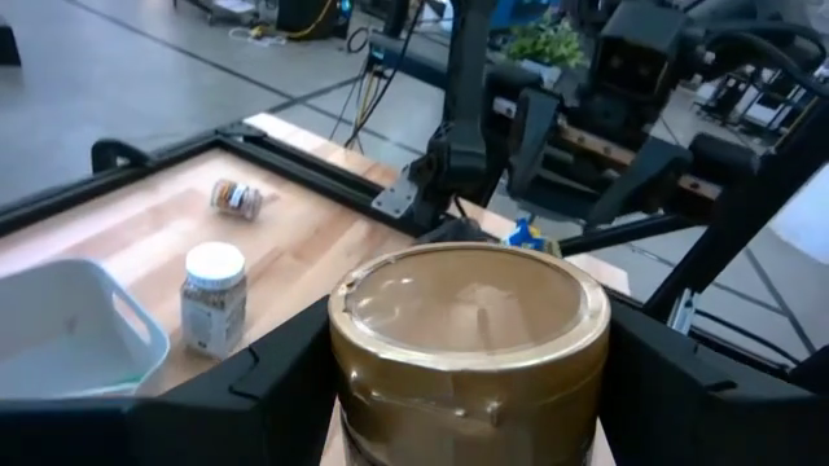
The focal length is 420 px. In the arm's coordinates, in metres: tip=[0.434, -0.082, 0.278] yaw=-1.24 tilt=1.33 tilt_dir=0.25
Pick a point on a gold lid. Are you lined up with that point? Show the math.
Gold lid: at (444, 303)
Spot straight below the gripper: (457, 309)
Error right in the image: about -0.009 m
Error up in the image: about -0.014 m
Image right, in the arm's axes = (cos(yaw), sin(yaw)) = (cos(-1.24), sin(-1.24)) = (0.325, -0.946)
Image up, in the arm's axes = (-sin(yaw), cos(yaw)) = (0.946, 0.325)
Move = error right * image right + error up * image up = -0.009 * (0.325, -0.946) + (-0.014) * (0.946, 0.325) = (-0.016, 0.004) m
New position = tip + move = (0.434, -0.082) + (-0.016, 0.004) = (0.418, -0.078) m
Distance to move = sqrt((-0.016)^2 + 0.004^2) = 0.016 m
Lined up (within 0.02 m)? 0.016 < 0.02, so yes
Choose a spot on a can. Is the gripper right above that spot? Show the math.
Can: at (470, 321)
Spot straight below the gripper: (457, 309)
Error right in the image: about -0.005 m, after correcting for the viewing angle (in raw pixels, the point is right of the landing spot)
Error up in the image: about -0.021 m
Image right, in the arm's axes = (cos(yaw), sin(yaw)) = (cos(-1.24), sin(-1.24)) = (0.325, -0.946)
Image up, in the arm's axes = (-sin(yaw), cos(yaw)) = (0.946, 0.325)
Move = error right * image right + error up * image up = -0.005 * (0.325, -0.946) + (-0.021) * (0.946, 0.325) = (-0.021, -0.002) m
New position = tip + move = (0.434, -0.082) + (-0.021, -0.002) = (0.413, -0.084) m
Distance to move = sqrt((-0.021)^2 + (-0.002)^2) = 0.021 m
Lined up (within 0.02 m)? 0.021 >= 0.02, so no
